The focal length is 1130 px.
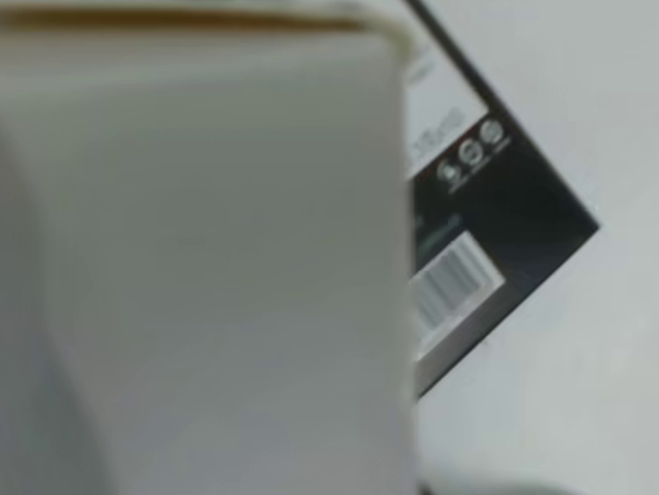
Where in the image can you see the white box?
(182, 333)

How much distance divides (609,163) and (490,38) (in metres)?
0.047

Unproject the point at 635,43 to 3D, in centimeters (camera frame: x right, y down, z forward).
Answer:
(8.4, -5.6, 31.6)

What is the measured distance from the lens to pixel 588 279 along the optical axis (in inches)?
12.39

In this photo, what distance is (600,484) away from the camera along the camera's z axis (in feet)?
1.029

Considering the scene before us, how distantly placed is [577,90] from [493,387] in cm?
8.3

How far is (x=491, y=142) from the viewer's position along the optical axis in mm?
274

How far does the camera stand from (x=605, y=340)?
0.315 metres

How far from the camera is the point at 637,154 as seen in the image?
315 millimetres

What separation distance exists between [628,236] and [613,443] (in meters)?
0.056

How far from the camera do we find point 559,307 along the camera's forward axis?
313 mm

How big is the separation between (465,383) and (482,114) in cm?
7.4

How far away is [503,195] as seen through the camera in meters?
0.275

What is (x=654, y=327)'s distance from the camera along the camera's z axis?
31.8cm

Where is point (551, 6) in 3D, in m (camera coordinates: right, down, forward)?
(0.060, -0.065, 0.309)
